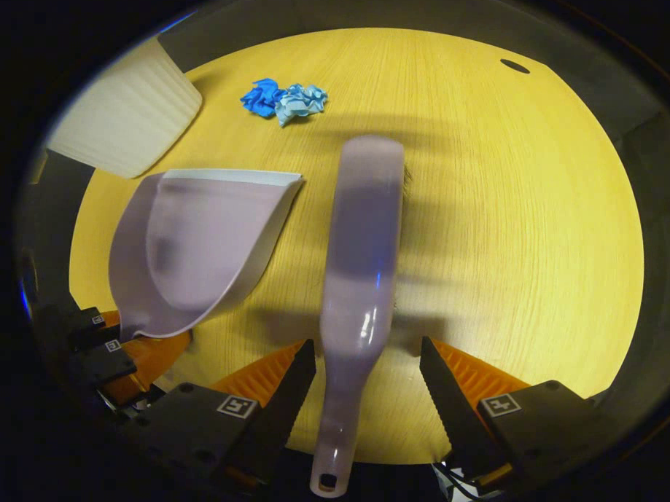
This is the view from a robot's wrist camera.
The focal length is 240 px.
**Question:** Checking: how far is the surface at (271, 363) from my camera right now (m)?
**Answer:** 0.110

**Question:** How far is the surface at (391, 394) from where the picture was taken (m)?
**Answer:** 0.129

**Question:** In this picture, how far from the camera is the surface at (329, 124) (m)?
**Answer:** 0.169

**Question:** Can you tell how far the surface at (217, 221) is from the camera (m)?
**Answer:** 0.175

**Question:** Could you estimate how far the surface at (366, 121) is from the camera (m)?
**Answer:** 0.163

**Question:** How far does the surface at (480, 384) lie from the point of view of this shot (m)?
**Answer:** 0.074

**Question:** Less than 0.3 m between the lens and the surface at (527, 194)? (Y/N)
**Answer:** Y

